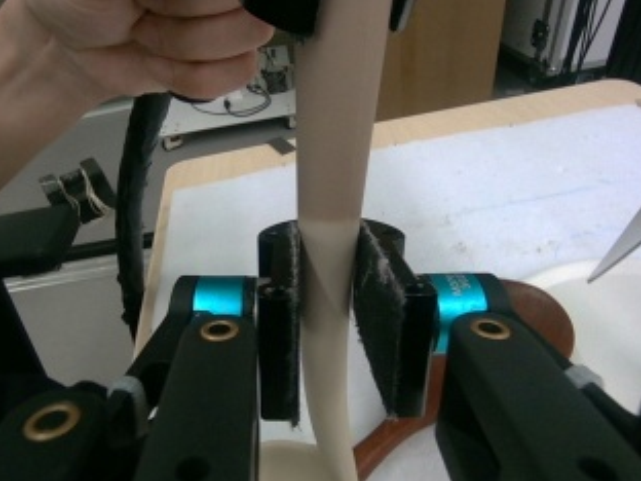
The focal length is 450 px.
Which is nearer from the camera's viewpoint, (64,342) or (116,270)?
(64,342)

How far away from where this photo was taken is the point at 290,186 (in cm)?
45.3

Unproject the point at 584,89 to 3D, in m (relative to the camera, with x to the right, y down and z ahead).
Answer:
(0.328, -0.189, 0.585)

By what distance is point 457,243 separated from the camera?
1.186 ft

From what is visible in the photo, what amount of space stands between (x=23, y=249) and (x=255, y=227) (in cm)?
20.4

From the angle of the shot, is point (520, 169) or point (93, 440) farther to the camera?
point (520, 169)

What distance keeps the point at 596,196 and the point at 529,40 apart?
1937 millimetres

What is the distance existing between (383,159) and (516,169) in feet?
0.415

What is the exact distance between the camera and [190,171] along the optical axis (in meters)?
0.520

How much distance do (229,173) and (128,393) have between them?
1.512 feet

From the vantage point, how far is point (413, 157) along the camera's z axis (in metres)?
0.471

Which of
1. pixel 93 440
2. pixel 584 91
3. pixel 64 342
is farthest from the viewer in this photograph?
pixel 64 342

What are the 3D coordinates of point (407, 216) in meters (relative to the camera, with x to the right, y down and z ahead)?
(0.074, -0.020, 0.394)

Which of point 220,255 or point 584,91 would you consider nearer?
point 220,255

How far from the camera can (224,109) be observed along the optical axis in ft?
6.756

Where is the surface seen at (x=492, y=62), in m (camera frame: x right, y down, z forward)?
(0.681, -0.712, 1.848)

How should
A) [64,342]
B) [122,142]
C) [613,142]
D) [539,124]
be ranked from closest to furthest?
[613,142] < [539,124] < [64,342] < [122,142]

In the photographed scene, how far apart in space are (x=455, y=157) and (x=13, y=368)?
1.718 ft

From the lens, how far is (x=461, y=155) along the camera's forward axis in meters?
0.466

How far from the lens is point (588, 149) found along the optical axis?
44.9cm

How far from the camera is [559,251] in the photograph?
0.344m

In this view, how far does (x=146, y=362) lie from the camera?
67mm

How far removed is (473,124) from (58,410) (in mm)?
550
